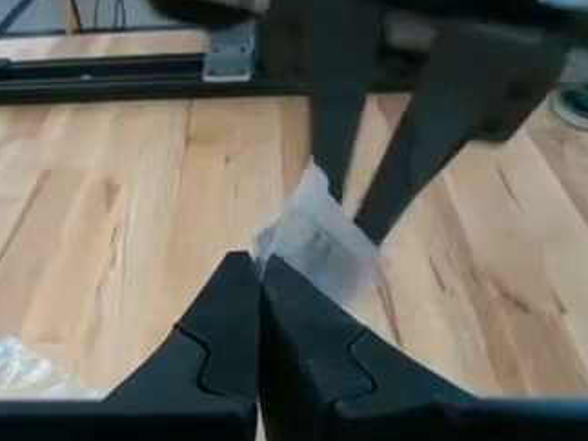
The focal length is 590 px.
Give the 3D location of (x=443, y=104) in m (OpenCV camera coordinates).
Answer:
(0.037, -0.029, 0.154)

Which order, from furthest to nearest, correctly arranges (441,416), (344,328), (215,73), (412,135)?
(215,73) > (412,135) > (344,328) > (441,416)

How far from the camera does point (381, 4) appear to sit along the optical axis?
0.528 feet

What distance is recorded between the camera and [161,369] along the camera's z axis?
6.3cm

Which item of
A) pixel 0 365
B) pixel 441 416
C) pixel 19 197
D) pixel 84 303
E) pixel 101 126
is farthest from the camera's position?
pixel 101 126

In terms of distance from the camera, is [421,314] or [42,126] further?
[42,126]

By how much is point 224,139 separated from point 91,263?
0.622 feet

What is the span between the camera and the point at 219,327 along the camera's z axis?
0.244ft

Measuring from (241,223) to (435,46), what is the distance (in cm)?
32.3

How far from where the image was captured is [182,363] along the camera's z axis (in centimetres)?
6.5

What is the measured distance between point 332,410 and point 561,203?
1.548ft

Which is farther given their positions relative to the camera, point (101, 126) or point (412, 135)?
point (101, 126)

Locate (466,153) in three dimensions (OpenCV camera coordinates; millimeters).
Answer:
(147, -59, 539)

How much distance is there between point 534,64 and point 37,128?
1.744 feet

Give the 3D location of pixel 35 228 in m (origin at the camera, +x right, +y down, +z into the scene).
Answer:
(-0.210, 0.007, 0.455)

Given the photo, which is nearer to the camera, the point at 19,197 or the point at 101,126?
the point at 19,197

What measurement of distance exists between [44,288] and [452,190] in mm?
327

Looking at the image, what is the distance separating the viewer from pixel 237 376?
6.3 centimetres

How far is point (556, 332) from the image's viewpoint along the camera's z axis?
39.2 cm

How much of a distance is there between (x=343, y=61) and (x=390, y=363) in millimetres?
105

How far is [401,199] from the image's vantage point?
153mm

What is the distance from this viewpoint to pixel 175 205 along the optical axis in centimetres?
48.0

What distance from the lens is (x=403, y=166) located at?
154mm
